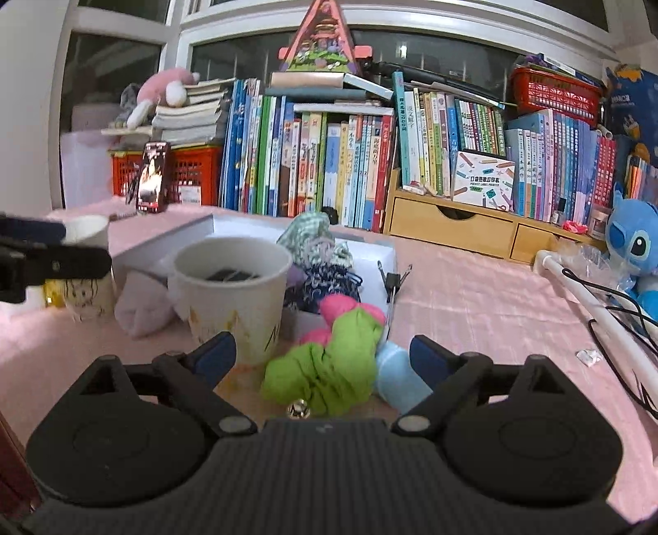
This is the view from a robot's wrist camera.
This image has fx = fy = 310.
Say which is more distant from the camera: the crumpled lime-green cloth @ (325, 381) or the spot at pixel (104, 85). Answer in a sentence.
The spot at pixel (104, 85) lies farther out.

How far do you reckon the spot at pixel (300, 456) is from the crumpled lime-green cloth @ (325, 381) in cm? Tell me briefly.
12.2cm

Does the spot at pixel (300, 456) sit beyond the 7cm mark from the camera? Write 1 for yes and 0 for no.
0

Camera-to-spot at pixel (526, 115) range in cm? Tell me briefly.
49.0cm from the camera.

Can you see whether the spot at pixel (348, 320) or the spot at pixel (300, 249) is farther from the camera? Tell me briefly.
The spot at pixel (300, 249).

